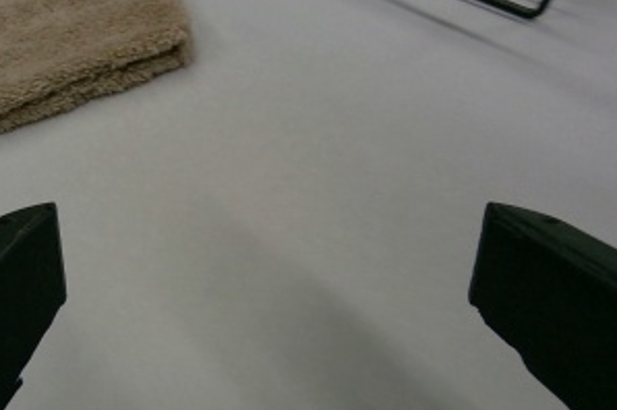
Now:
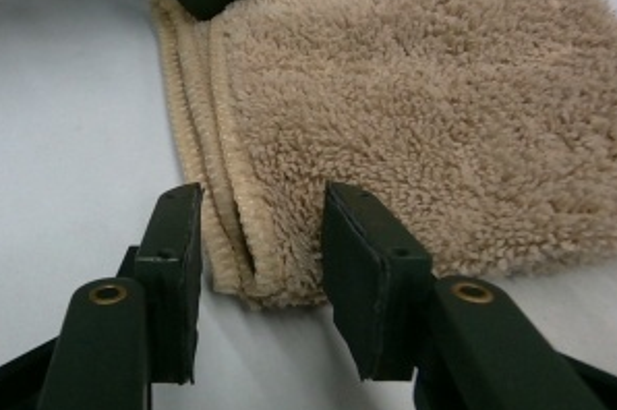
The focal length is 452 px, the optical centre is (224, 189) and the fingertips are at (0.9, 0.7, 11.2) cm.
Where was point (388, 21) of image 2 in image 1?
out of view
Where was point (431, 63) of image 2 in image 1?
[62, 11]
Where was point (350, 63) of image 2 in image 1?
[22, 22]
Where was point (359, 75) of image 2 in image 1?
[25, 27]
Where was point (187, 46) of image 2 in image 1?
out of view
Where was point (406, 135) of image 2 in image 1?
[40, 47]
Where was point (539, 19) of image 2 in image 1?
out of view
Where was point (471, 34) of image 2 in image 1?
out of view
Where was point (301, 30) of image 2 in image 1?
out of view
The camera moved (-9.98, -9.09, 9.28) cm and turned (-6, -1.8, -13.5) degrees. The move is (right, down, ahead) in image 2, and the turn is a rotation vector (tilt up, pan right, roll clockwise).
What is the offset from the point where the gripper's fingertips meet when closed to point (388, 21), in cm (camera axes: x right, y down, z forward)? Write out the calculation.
In image 1: out of view, so can't triangulate
Depth by eye ≈ 12.0 cm
Right of the camera = (x - centre x) * depth / focal length = (388 - 224) * 12.0 / 452 = 4.4 cm
Down from the camera = (y - centre y) * depth / focal length = (21 - 189) * 12.0 / 452 = -4.5 cm
Offset = (right, down, depth) - fingertips = (4.4, -4.5, 12.0) - (0.9, 0.7, 11.2) = (3.5, -5.2, 0.8) cm
Between the fingers? no
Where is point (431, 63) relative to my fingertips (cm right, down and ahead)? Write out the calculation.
In image 1: (62, 11)
Lens distortion: small
Corrected for the turn = (62, 11) rotated by (6, 1.8, 13.5) degrees = (123, -77)
Disparity in x = 123 - 431 = -308 px
Pixels from centre = 123 - 224 = -101 px
Depth = (focal length * move right - pixels from centre * move ahead) / disparity = (452 * (-9.98) - (-101) * 9.28) / (-308) = (-4510.96 - (-937.28)) / (-308) = -3573.68 / (-308) = 11.6 cm
Right of the camera = (x - centre x) * depth / focal length = (431 - 224) * 11.6 / 452 = 5.3 cm
Down from the camera = (y - centre y) * depth / focal length = (63 - 189) * 11.6 / 452 = -3.2 cm
Offset = (right, down, depth) - fingertips = (5.3, -3.2, 11.6) - (0.9, 0.7, 11.2) = (4.4, -3.9, 0.4) cm
Between the fingers? no
